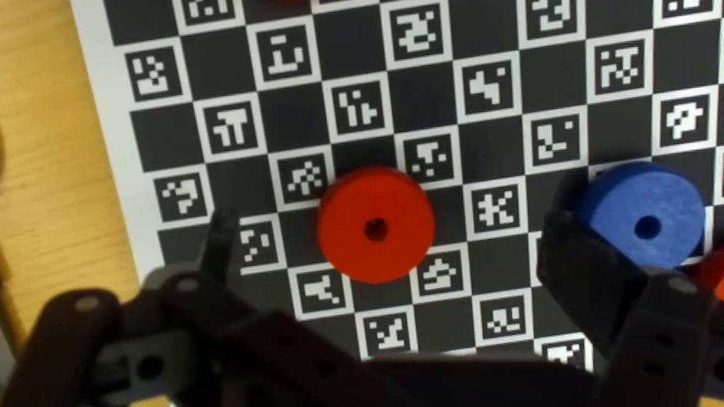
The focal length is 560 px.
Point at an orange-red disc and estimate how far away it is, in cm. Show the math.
Position in the image: (348, 214)
Edge pixels: (316, 225), (434, 225)
Size in the image = 434 − 316 = 118 px
True size ≈ 3.6 cm
Distance = focal length × true size / size in the image = 560 × 3.6 / 118 = 17.1 cm
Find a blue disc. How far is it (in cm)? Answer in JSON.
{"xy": [651, 203], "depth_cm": 17.2}
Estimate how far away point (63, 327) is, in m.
0.100
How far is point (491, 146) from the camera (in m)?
0.177
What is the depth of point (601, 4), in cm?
16.6
